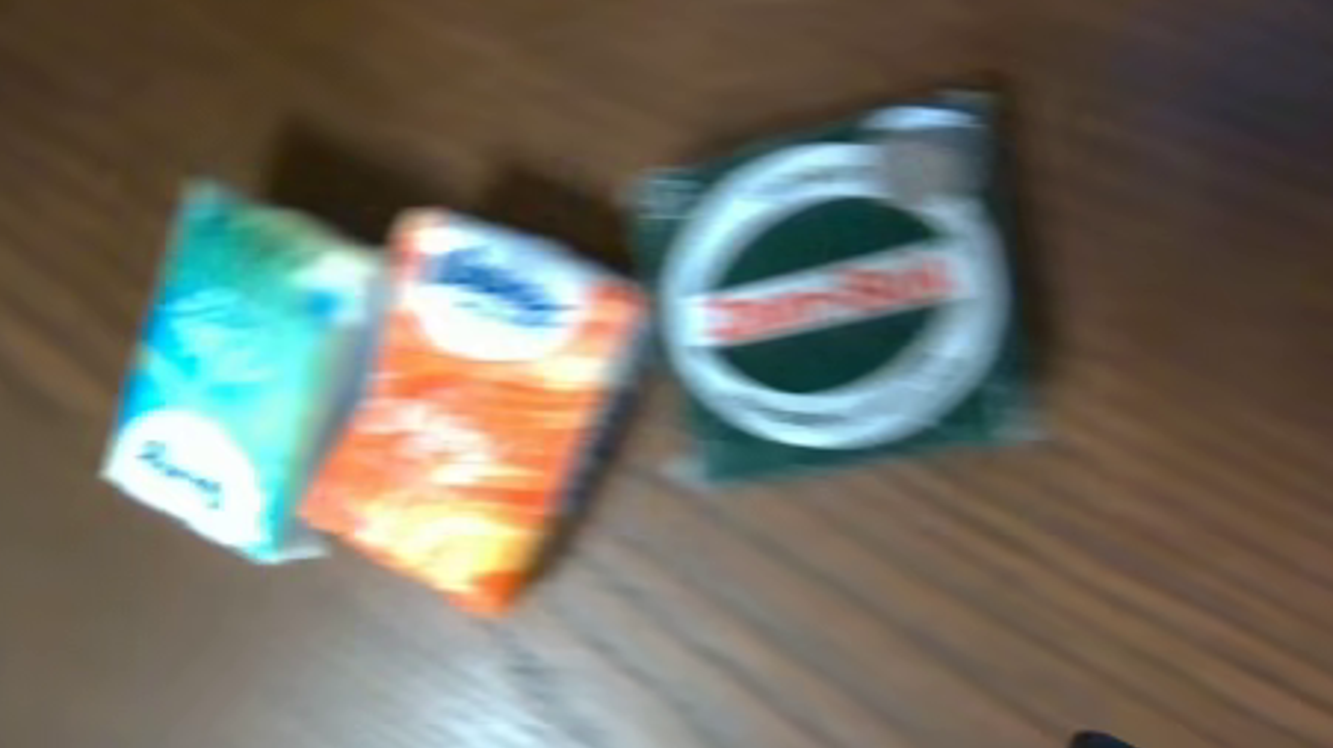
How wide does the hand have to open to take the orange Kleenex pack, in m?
0.048 m
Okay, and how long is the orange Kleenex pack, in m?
0.072 m
